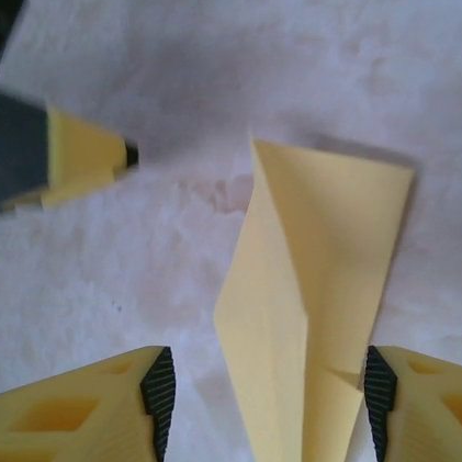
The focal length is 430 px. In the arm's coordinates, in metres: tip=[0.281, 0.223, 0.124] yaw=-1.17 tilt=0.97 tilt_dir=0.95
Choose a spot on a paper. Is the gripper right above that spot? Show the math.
Paper: pixel (301, 295)
Going straight down, the gripper lands at: (435, 357)
Error right in the image ≈ -0.061 m
Error up in the image ≈ 0.029 m
Image right, in the arm's axes = (cos(yaw), sin(yaw)) = (cos(-1.17), sin(-1.17)) = (0.390, -0.921)
Image up, in the arm's axes = (-sin(yaw), cos(yaw)) = (0.921, 0.390)
Move = error right * image right + error up * image up = -0.061 * (0.390, -0.921) + 0.029 * (0.921, 0.390) = (0.003, 0.067) m
New position = tip + move = (0.281, 0.223) + (0.003, 0.067) = (0.284, 0.290) m
Length of the move = sqrt(0.003^2 + 0.067^2) = 0.067 m
Lined up (within 0.02 m)? 0.067 >= 0.02, so no
